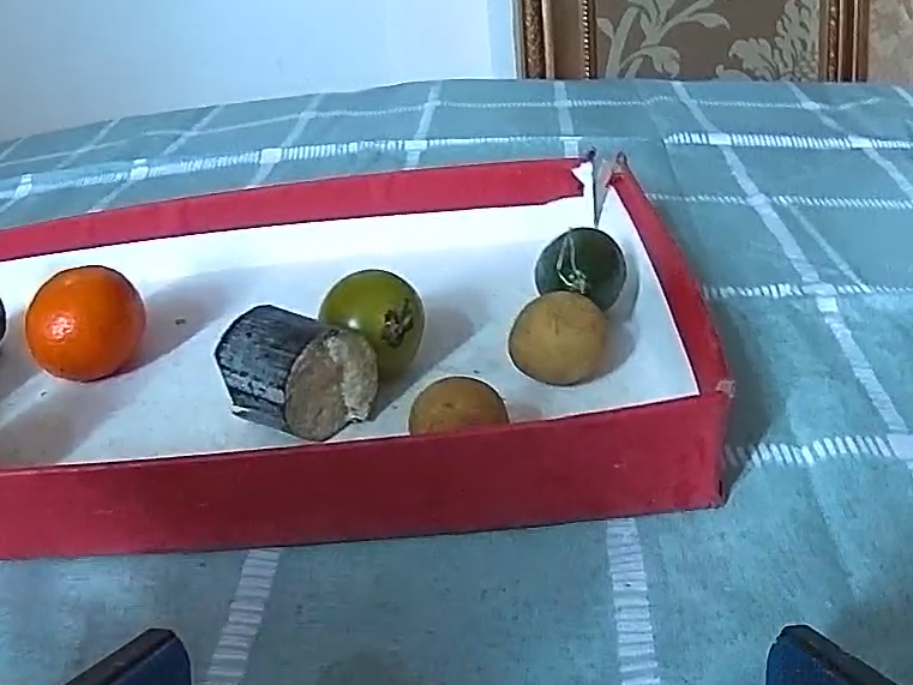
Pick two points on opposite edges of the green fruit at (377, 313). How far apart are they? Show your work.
True span ≈ 3.3 cm
Endpoints: (343, 278), (416, 353)
Span in the image = √((416 - 343)² + (353 - 278)²) = 105 px
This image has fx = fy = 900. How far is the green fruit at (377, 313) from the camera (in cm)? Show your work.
Distance from the camera = focal length × true span / span in the image = 900 × 3.3 / 105 = 28.3 cm
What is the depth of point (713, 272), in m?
0.345
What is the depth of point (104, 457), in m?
0.260
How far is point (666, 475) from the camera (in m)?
0.218
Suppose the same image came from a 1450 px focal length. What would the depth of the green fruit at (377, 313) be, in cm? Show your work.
Distance from the camera = focal length × true span / span in the image = 1450 × 3.3 / 105 = 45.6 cm
